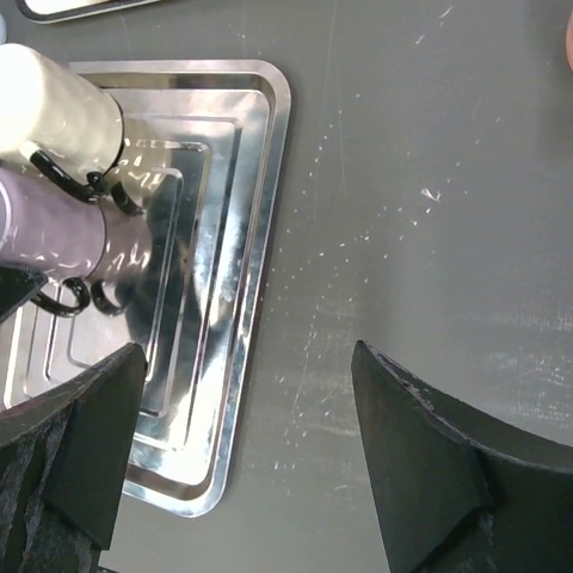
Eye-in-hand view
fingers to the tray at (x=216, y=114) forward along the gripper's pointing direction: 0.261 meters
the white mug at (x=28, y=106) distance along gripper axis: 0.225 meters
required lateral move for the tray at (x=216, y=114): left
lateral move to align with the white mug at (x=28, y=106): 0.157 meters to the left
